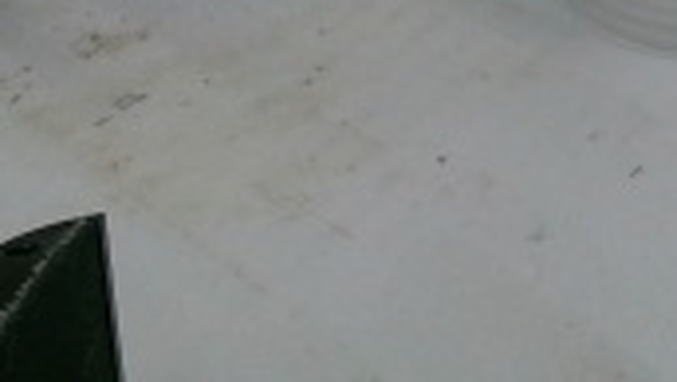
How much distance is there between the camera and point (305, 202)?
0.193m

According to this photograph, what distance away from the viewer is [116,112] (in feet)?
0.728

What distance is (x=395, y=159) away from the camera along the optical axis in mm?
203

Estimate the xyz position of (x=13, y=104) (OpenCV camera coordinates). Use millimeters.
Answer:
(-85, -23, 226)

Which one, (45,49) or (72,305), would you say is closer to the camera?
(72,305)

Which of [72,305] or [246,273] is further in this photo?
[246,273]

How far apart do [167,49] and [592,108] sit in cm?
11.7

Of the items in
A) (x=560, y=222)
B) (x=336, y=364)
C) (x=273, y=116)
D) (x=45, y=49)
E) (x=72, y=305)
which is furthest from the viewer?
(x=45, y=49)

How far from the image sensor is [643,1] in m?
0.225

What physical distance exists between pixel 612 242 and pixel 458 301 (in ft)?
0.121

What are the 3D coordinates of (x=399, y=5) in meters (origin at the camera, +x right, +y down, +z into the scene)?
(0.018, -0.054, 0.255)

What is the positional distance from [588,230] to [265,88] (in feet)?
0.300

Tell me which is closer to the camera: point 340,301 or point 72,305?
point 72,305

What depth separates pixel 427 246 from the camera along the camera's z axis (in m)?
0.181

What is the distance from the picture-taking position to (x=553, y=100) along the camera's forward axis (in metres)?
0.218

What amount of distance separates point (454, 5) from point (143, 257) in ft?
0.407

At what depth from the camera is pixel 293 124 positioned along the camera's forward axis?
21.5cm

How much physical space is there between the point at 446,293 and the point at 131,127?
0.306ft

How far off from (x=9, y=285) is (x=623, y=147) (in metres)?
0.158

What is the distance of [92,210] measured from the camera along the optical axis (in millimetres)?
194

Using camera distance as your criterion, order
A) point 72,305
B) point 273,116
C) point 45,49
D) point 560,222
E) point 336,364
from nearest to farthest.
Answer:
point 72,305 → point 336,364 → point 560,222 → point 273,116 → point 45,49

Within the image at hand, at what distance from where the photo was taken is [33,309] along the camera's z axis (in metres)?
0.080

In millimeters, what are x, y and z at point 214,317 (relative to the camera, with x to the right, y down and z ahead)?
(-24, 25, 169)
